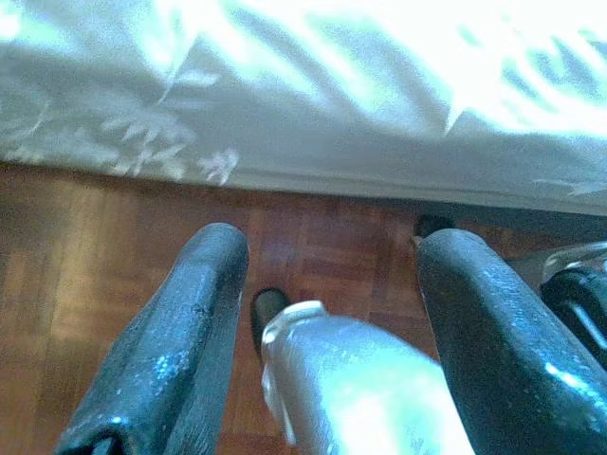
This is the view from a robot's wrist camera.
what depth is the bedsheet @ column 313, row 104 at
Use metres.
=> 0.230 metres
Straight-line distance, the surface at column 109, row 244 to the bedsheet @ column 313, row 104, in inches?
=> 20.3 inches
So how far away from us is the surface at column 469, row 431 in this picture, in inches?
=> 2.9 inches
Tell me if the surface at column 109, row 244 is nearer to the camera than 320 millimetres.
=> no
